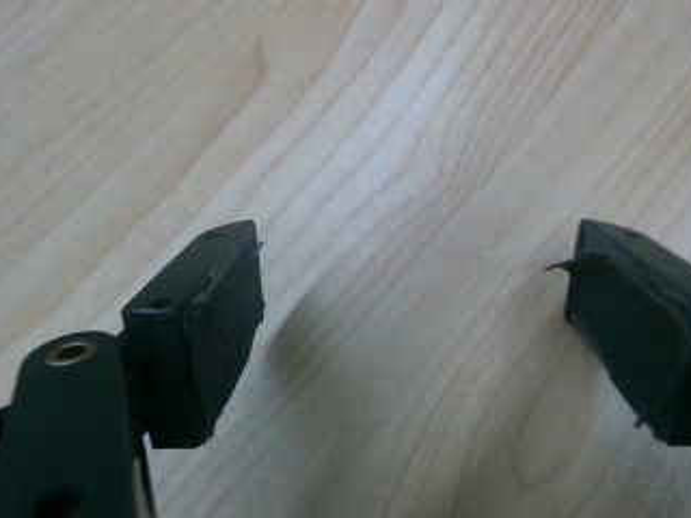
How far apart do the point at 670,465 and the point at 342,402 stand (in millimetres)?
70

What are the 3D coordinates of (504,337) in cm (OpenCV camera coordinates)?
(3.7, 1.8, 10.5)

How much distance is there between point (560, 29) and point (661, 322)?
0.11 metres

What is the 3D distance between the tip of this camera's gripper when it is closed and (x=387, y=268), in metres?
0.01

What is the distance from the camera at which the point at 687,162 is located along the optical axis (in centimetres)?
11.3

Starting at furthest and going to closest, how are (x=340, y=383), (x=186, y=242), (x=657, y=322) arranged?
(x=186, y=242)
(x=340, y=383)
(x=657, y=322)

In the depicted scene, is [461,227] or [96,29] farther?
[96,29]

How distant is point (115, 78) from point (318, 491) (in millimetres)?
137

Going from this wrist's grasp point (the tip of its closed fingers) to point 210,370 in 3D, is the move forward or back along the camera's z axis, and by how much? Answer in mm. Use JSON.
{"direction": "back", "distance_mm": 36}

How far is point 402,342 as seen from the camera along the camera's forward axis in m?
0.11

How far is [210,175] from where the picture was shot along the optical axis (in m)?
0.13

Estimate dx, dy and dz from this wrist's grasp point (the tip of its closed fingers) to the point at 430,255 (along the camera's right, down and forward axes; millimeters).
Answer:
(3, -8, 3)

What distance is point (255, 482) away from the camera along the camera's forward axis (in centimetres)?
10.2

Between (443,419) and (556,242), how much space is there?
0.05 meters

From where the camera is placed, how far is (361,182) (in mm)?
126

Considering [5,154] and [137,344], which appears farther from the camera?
[5,154]

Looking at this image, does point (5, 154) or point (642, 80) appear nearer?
point (642, 80)

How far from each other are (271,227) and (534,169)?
0.07 meters

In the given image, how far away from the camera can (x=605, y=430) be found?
0.315 feet

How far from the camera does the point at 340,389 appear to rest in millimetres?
107

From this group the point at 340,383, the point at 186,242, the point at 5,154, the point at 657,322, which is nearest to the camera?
the point at 657,322

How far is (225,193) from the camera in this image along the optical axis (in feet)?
0.43

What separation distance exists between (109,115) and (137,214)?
3.8cm

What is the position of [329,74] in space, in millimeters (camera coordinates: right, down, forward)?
(-5, -55, 142)

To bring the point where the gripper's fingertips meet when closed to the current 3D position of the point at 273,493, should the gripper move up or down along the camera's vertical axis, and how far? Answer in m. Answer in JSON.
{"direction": "down", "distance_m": 0.042}

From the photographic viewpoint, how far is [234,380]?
8.6cm

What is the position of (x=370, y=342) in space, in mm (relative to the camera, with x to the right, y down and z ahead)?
(6, 19, 110)
